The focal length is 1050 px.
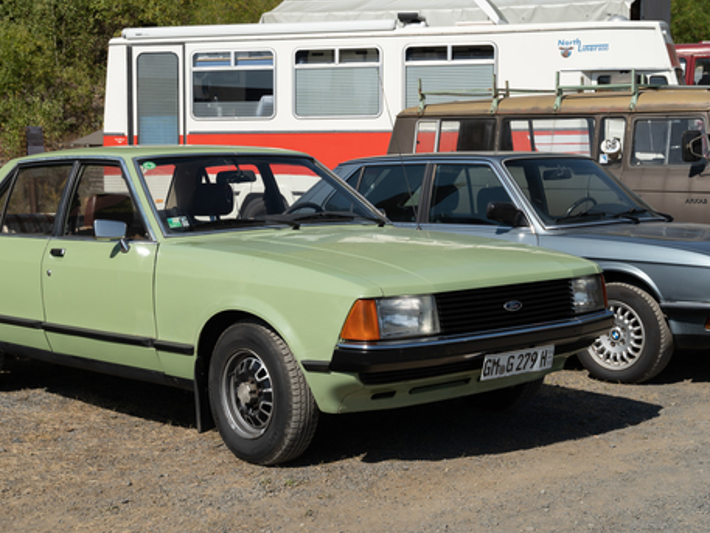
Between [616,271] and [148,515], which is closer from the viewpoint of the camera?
[148,515]

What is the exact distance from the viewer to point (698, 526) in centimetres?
434

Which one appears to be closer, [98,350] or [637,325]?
[98,350]

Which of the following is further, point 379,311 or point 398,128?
point 398,128

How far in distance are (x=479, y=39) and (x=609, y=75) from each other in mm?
1873

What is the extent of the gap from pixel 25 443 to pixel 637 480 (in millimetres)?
3342

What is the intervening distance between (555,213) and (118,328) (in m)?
3.49

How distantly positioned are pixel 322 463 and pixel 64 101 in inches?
1286

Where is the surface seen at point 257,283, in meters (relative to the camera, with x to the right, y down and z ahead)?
(-0.48, 0.08, 5.14)

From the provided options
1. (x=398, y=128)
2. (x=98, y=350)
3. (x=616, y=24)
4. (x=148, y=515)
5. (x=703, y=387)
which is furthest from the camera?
(x=616, y=24)

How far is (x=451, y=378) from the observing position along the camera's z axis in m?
5.06

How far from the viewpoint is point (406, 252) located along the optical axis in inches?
215

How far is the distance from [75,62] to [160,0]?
478 cm

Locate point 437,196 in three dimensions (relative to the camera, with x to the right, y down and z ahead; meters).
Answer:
(0.64, -0.55, 8.18)

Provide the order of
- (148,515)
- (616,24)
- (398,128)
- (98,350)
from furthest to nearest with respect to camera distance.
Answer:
(616,24)
(398,128)
(98,350)
(148,515)

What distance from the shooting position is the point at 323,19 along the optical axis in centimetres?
1692

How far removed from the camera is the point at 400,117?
11.2 meters

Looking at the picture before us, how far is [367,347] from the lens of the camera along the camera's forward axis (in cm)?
475

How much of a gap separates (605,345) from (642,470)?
2333 millimetres

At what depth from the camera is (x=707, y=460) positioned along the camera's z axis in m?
5.33

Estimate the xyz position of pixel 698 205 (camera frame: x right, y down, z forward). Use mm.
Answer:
(3036, -536, 9217)

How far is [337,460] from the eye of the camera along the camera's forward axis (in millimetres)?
5447

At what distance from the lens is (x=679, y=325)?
7.11 meters
